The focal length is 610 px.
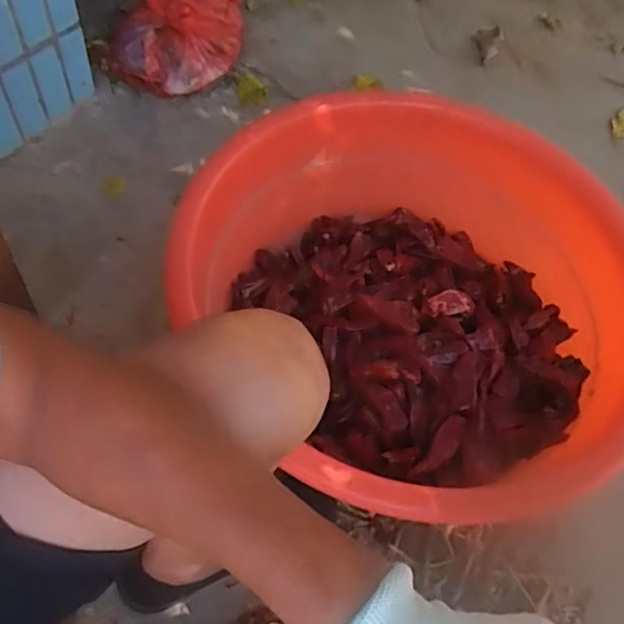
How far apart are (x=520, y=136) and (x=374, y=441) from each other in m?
0.446

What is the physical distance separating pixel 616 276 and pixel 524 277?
0.170m

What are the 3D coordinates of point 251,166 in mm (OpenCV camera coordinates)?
(-83, -196, 813)

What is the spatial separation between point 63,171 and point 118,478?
0.825 meters

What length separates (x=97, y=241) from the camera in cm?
93.4

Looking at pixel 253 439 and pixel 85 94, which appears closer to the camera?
pixel 253 439

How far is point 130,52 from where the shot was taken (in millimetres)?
1037

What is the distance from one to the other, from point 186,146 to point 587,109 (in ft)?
2.350

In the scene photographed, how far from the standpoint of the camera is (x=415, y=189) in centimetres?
93.3

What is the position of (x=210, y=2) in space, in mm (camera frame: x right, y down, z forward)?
(-182, -553, 1076)

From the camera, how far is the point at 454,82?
3.846 feet

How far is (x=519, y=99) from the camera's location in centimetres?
111.4

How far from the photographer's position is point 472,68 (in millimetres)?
1185

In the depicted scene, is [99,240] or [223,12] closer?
[99,240]

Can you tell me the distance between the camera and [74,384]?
0.302m

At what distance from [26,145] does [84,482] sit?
0.871 meters

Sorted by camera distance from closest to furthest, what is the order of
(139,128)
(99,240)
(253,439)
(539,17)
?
(253,439) → (99,240) → (139,128) → (539,17)

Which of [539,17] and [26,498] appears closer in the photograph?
[26,498]

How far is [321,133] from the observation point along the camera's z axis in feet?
2.803

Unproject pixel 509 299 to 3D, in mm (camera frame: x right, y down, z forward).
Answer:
(271, -18, 865)

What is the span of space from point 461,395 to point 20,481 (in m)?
0.496

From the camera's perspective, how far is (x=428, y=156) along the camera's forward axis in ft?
2.927

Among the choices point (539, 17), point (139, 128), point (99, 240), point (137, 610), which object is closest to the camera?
point (137, 610)
